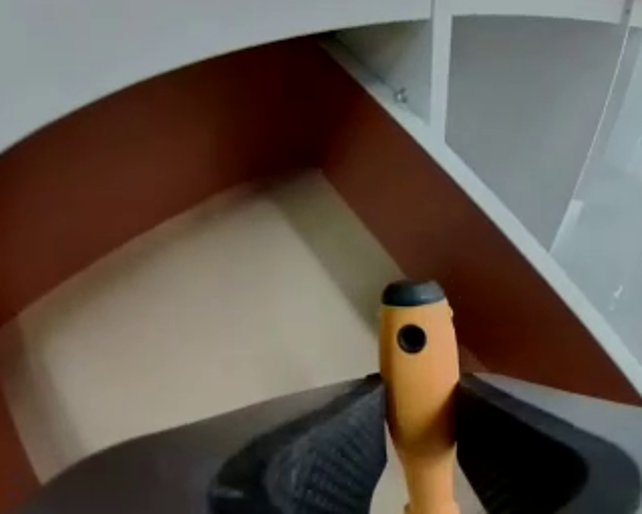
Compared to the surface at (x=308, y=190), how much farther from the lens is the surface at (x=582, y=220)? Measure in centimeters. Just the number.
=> 50.6
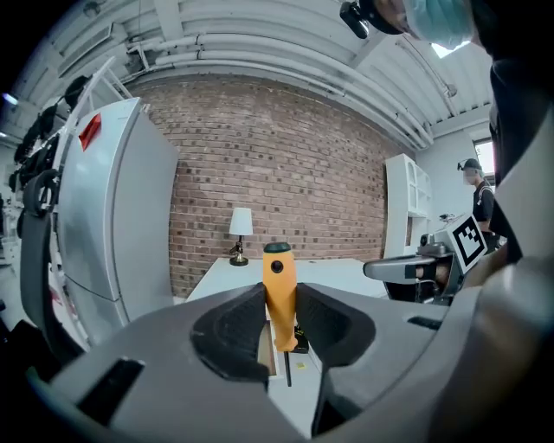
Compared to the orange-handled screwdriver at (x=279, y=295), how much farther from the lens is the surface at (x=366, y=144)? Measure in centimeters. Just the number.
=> 121.7
